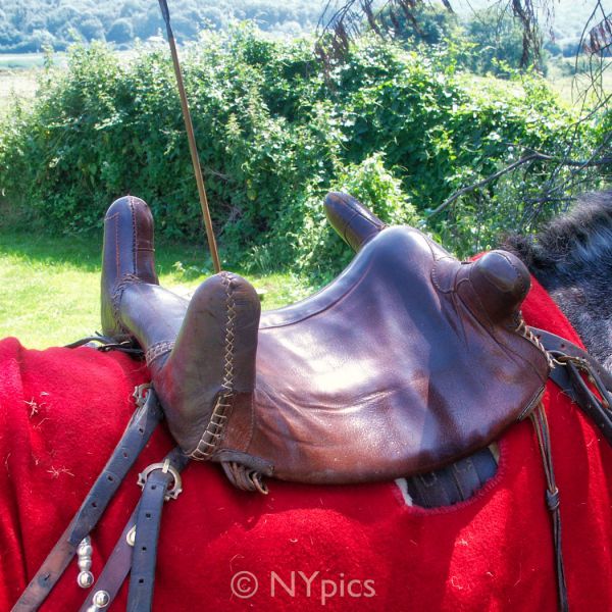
- the metal buckle at (164, 469) camera distance (metres): 1.1
- the leather strap at (150, 530) camera distance (metres): 1.1
- the brown leather billet strap at (94, 500) camera distance (metres): 1.1
